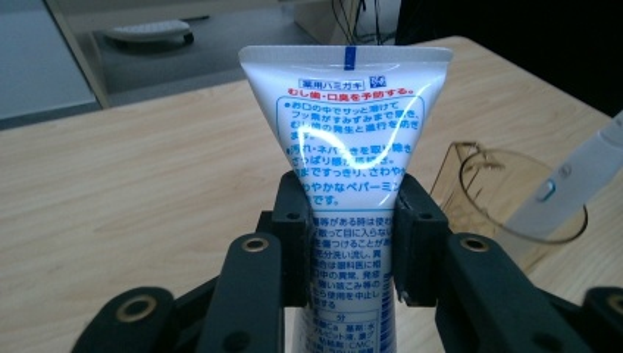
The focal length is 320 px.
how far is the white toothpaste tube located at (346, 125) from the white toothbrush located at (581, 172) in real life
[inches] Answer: 6.5 inches
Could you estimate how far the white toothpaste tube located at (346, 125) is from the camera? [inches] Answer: 3.5 inches
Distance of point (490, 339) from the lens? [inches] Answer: 2.0 inches
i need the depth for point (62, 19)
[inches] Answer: 40.0 inches
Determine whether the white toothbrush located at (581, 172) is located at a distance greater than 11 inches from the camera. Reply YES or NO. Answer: NO
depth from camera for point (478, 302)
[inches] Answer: 2.2 inches
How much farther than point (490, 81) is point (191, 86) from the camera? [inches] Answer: 35.9 inches
